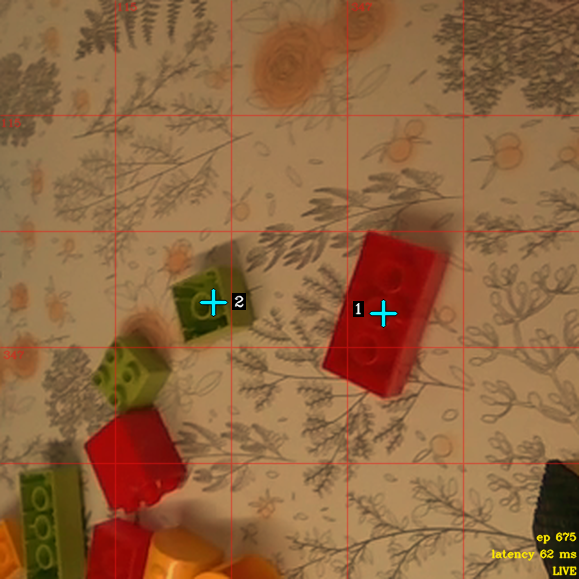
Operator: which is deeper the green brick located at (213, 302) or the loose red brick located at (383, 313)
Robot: green brick
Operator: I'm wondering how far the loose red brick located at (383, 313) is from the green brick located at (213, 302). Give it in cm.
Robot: 8.8
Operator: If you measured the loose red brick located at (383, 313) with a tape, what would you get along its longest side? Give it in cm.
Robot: 6.4
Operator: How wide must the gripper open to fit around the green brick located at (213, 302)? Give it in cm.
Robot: 3.9
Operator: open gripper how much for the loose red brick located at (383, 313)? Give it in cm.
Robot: 3.5
